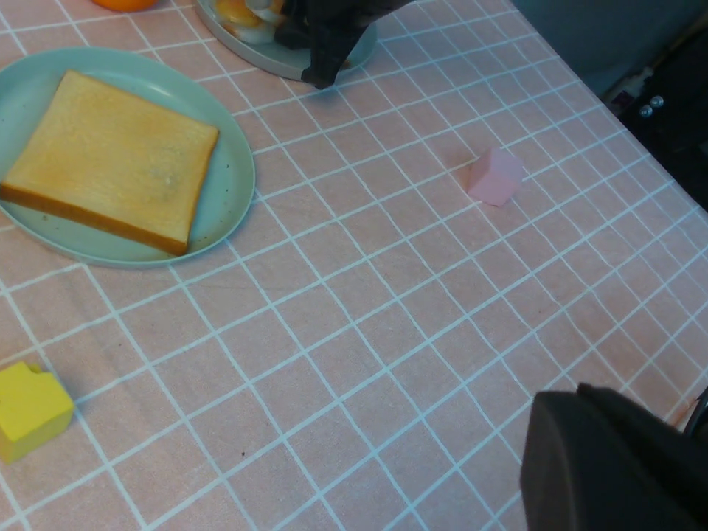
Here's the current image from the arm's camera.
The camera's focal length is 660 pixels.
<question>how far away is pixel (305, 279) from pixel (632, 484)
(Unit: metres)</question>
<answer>Approx. 0.39 metres.</answer>
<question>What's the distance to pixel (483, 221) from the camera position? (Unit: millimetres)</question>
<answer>Approx. 599 millimetres.</answer>
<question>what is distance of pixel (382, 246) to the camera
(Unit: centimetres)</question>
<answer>Approx. 53 centimetres.</answer>
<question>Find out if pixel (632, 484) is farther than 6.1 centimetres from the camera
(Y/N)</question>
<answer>Y.</answer>
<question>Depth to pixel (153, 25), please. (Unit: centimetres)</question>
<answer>Approx. 55 centimetres.</answer>
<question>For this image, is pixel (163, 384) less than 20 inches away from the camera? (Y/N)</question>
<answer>Y.</answer>
